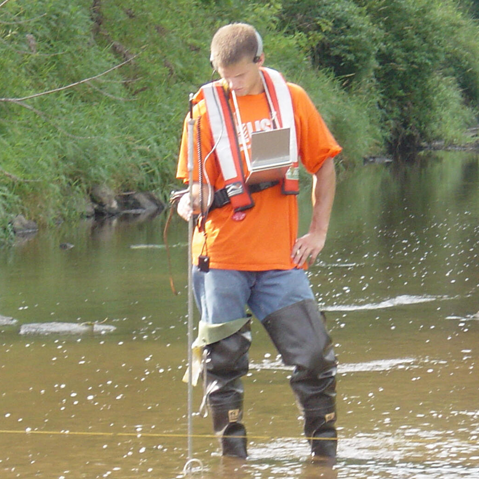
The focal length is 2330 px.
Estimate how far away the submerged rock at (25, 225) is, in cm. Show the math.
Edges: (11, 225), (37, 225)
Actual size ~ 29.8 cm
Size in the image = 37 - 11 = 26 px
Depth = focal length * actual size / size in the image = 2330 * 29.8 / 26 = 2670.5 cm
